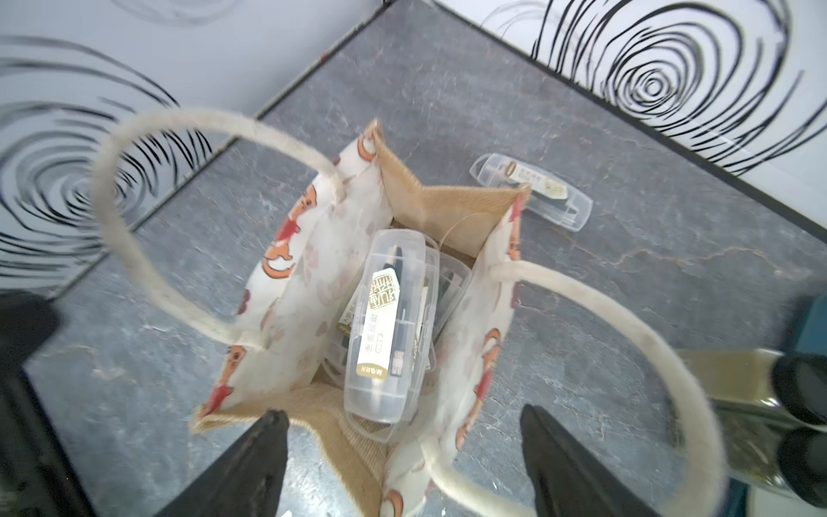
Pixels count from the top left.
| forward end effector travel left to the canvas bag located at (313,250) | 148 mm |
| TCP lateral offset to the canvas bag located at (313,250) | Left by 75 mm |
